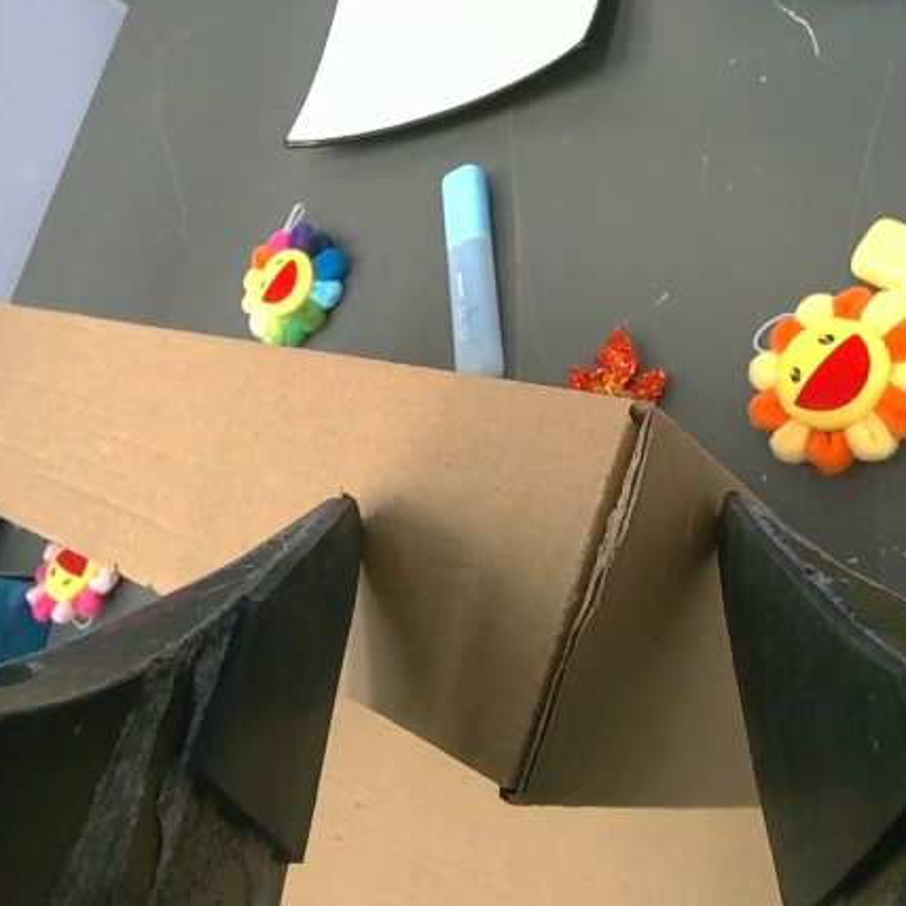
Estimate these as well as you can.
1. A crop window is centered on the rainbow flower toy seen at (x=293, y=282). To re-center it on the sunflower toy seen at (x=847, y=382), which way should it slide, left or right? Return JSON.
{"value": "right"}
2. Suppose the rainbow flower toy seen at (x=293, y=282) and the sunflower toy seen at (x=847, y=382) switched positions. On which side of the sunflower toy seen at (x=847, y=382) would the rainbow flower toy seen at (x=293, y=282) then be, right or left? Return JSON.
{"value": "right"}
